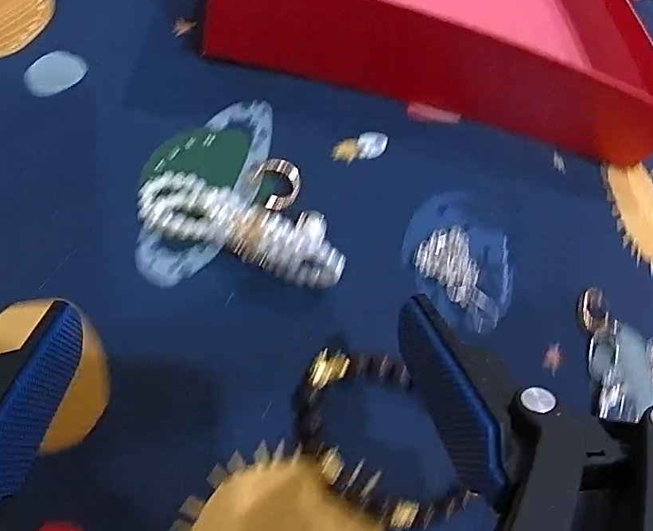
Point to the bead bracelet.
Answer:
(356,441)

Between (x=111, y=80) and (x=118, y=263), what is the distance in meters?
0.077

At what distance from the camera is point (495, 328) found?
179 millimetres

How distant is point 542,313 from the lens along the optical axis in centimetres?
18.9

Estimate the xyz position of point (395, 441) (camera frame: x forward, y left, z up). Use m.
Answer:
(0.154, -0.024, -0.058)

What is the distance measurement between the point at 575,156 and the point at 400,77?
0.352ft

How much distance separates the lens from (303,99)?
0.187 m

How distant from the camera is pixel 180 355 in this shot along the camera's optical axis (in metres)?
0.143

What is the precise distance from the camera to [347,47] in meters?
0.173

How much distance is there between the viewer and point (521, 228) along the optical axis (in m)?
0.198

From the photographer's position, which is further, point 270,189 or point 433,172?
point 433,172

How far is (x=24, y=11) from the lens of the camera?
166 millimetres

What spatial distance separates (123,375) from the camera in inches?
5.30

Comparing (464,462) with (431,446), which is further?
(431,446)

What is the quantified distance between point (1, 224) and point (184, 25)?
0.116 metres

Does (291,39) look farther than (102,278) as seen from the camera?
Yes

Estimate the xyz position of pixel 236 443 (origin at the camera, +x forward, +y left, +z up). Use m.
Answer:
(0.138, 0.025, -0.054)

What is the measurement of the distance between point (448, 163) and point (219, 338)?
116 mm
